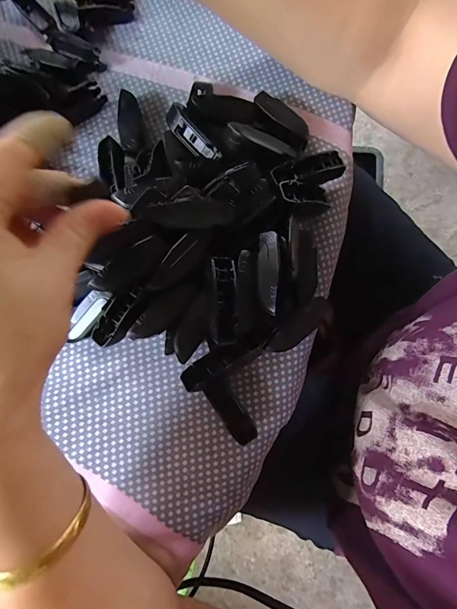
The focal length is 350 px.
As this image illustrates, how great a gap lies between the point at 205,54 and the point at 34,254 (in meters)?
0.262

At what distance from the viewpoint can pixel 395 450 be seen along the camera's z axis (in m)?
0.240

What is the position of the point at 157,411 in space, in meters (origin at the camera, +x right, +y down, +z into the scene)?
(-0.051, 0.077, 0.251)

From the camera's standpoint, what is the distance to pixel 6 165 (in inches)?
5.53

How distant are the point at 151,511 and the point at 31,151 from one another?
22.4cm

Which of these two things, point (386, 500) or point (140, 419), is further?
point (140, 419)

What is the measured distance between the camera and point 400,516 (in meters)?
0.203

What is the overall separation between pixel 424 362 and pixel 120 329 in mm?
227

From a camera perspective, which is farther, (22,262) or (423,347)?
(423,347)

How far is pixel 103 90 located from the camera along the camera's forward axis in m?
0.302

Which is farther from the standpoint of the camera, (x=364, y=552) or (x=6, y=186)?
(x=364, y=552)

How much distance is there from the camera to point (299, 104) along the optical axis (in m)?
0.295

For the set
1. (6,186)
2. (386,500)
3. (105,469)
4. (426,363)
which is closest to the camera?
(6,186)

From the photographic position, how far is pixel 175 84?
300mm

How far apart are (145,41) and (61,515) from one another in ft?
1.188

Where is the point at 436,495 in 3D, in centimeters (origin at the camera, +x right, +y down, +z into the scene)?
(11.5, 10.6, 19.5)

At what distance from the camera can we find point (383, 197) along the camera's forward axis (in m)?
0.532

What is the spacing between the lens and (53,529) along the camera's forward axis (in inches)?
6.15

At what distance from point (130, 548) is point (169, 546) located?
3.4 cm

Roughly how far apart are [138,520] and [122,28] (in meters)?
0.401

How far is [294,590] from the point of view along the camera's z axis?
0.937 metres

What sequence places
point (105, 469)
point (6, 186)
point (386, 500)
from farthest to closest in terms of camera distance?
point (105, 469) → point (386, 500) → point (6, 186)

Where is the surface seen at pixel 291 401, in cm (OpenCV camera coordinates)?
(4.7, 7.2, 26.0)
